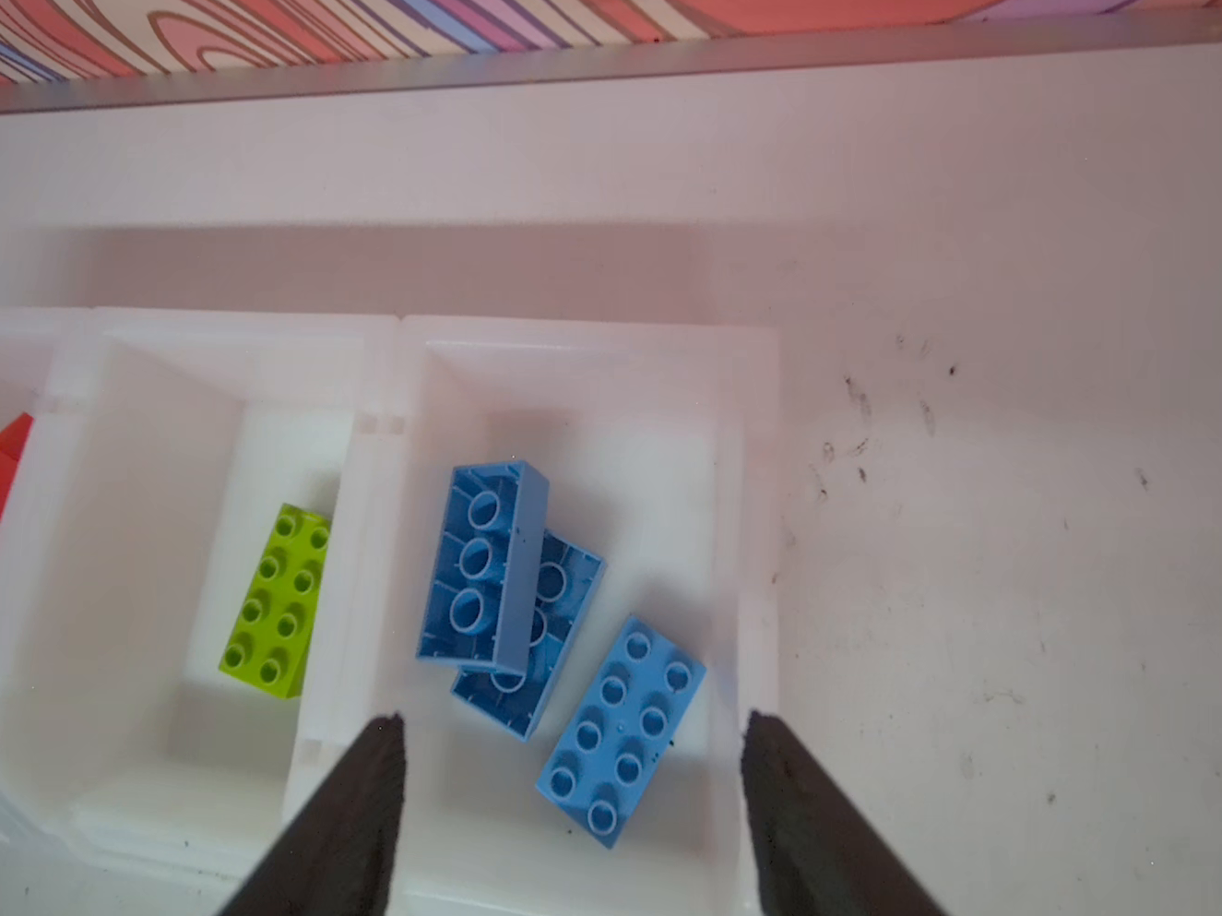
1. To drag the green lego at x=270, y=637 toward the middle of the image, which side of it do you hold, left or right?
Right.
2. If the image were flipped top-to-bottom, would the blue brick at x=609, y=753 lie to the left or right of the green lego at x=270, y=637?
Right.
